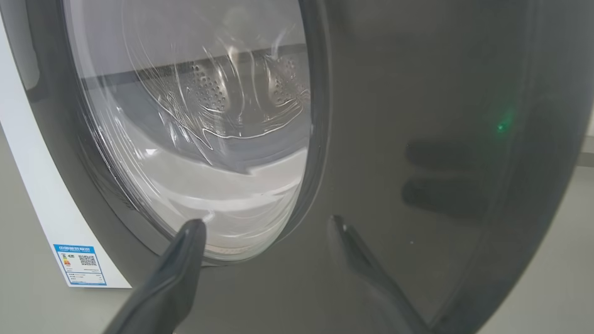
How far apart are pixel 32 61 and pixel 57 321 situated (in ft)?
1.45

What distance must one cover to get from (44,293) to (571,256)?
126.2 cm

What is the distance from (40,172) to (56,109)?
155 mm

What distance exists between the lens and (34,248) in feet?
1.95

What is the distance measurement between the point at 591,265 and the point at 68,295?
124.8cm

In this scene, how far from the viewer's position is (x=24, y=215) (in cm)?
66.3

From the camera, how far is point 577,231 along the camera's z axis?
0.98m

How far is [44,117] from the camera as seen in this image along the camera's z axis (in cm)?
31.8

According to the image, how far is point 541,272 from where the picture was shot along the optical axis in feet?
2.63

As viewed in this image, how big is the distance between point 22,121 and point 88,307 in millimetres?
346

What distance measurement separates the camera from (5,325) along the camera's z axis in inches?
18.20

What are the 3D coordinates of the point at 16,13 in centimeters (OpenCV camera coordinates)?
(-26.7, -14.7, 27.0)

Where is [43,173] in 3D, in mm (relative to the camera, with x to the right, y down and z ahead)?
(-353, 9, 403)

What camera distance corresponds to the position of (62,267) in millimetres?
494

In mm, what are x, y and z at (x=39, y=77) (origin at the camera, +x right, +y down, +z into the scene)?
(-266, -93, 298)

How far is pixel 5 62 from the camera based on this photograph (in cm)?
32.8

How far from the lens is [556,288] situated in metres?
0.76
